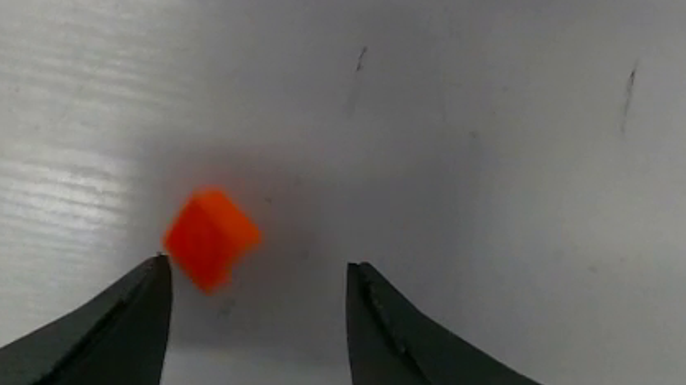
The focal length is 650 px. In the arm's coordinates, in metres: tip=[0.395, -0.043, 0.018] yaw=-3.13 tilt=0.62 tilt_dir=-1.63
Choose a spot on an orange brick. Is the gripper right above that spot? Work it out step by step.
Orange brick: pixel (211, 237)
Spot straight below the gripper: (257, 257)
Error right in the image ≈ -0.011 m
Error up in the image ≈ 0.005 m
Image right, in the arm's axes = (cos(yaw), sin(yaw)) = (cos(-3.13), sin(-3.13)) = (-1.000, -0.012)
Image up, in the arm's axes = (-sin(yaw), cos(yaw)) = (0.012, -1.000)
Move = error right · image right + error up · image up = -0.011 · (-1.000, -0.012) + 0.005 · (0.012, -1.000) = (0.011, -0.005) m
Target = tip + move = (0.395, -0.043) + (0.011, -0.005) = (0.406, -0.048) m
Distance to move = √(0.011² + (-0.005)²) = 0.012 m
Lined up (within 0.02 m)? 0.012 < 0.02, so yes
